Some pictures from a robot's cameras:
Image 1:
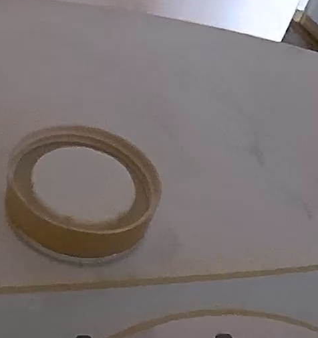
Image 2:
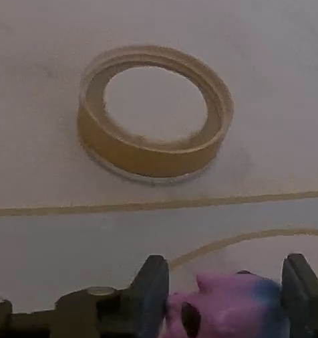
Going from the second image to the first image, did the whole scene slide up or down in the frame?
down
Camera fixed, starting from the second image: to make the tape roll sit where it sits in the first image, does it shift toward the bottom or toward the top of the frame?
toward the bottom
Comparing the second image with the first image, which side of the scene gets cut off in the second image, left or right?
right
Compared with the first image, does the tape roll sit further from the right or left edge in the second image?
left
